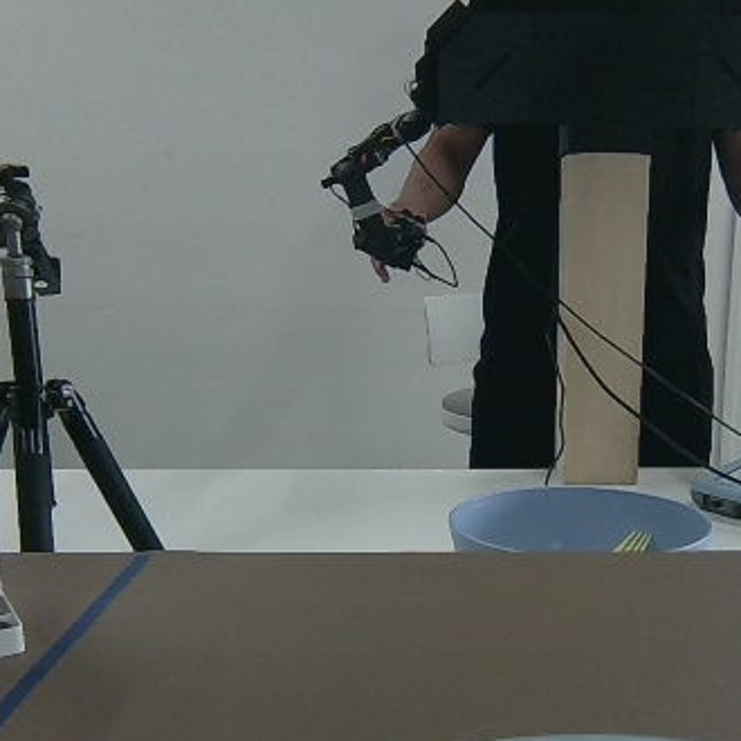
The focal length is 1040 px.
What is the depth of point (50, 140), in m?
2.310
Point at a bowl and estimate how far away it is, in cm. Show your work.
Location: (546, 517)
Opposite edges: (450, 518), (708, 518)
Span in pixels = 708 - 450 = 258 px
Physical span ~ 19.6 cm
Distance from the camera = focal length * physical span / span in pixels = 1040 * 19.6 / 258 = 79.0 cm
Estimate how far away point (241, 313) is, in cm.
244.1
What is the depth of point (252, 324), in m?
2.449
